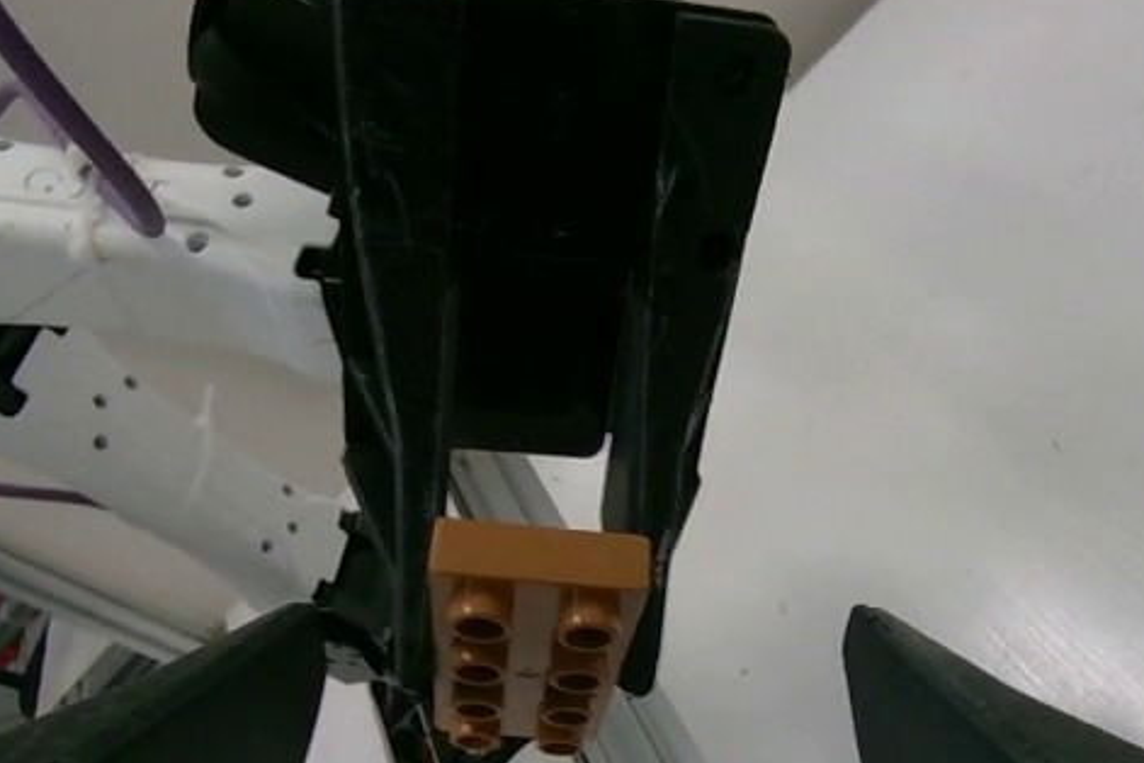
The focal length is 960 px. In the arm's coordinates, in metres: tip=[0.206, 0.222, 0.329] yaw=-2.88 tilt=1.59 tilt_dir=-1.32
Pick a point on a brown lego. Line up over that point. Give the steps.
Brown lego: pixel (535, 606)
Where the gripper would land: (581, 625)
Gap right in the image ≈ 0.000 m
Gap up in the image ≈ -0.003 m
Image right, in the arm's axes = (cos(yaw), sin(yaw)) = (cos(-2.88), sin(-2.88)) = (-0.966, -0.259)
Image up, in the arm's axes = (-sin(yaw), cos(yaw)) = (0.259, -0.966)
Move = gap right · image right + gap up · image up = 0.000 · (-0.966, -0.259) + (-0.003) · (0.259, -0.966) = (-0.001, 0.003) m
New position = tip + move = (0.206, 0.222) + (-0.001, 0.003) = (0.205, 0.225) m
Length of the move = √((-0.001)² + 0.003²) = 0.003 m
Lined up before the move (within 0.02 m)? 0.003 < 0.02, so yes
